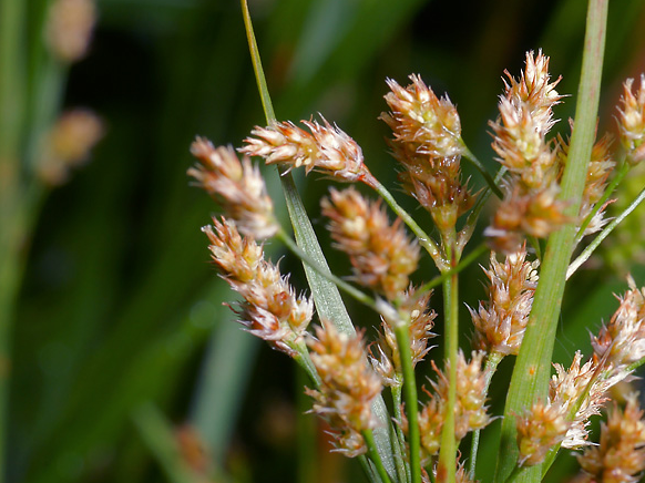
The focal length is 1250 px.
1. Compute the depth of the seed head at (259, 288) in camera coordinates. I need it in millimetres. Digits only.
95
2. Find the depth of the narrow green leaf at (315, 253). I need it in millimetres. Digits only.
107
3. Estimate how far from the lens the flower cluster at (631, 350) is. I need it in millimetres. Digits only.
102
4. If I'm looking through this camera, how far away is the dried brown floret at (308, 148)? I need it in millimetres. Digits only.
95
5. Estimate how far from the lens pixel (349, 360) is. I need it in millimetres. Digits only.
93
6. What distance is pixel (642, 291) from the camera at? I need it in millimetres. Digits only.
105
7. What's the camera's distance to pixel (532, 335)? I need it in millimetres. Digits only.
99
